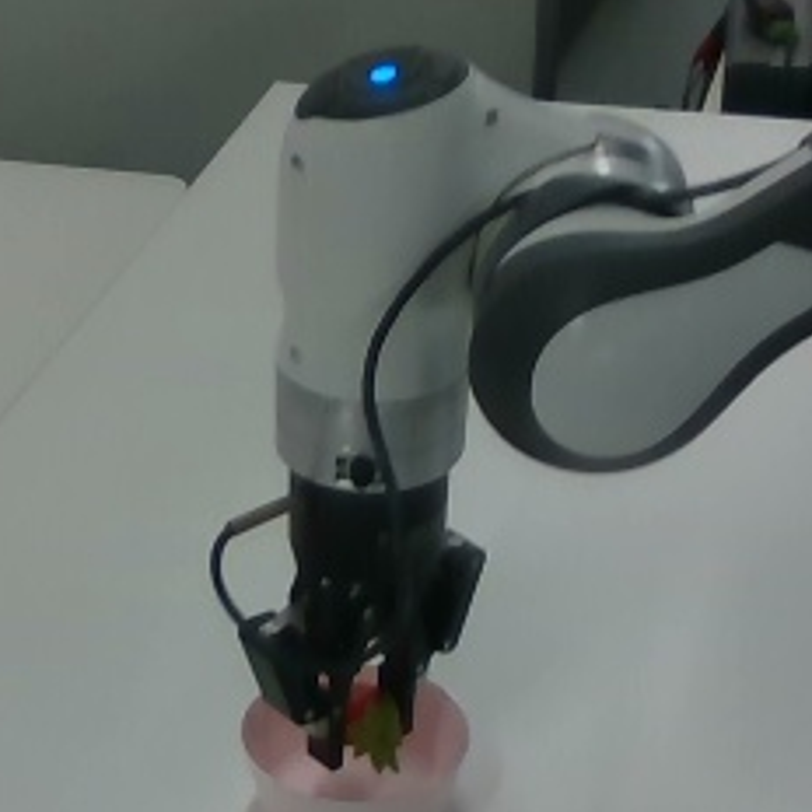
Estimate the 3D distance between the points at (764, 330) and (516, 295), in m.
0.09
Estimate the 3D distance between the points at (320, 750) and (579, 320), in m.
0.32
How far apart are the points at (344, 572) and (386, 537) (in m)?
0.03
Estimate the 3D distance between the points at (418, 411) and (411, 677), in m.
0.19
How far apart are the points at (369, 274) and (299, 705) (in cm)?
23.3
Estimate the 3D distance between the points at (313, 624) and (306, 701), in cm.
4.3
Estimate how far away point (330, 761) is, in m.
1.06
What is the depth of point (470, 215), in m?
0.88
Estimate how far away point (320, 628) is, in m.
1.00
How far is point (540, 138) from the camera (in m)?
0.86
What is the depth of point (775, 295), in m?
0.79
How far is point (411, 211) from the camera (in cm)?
85.8
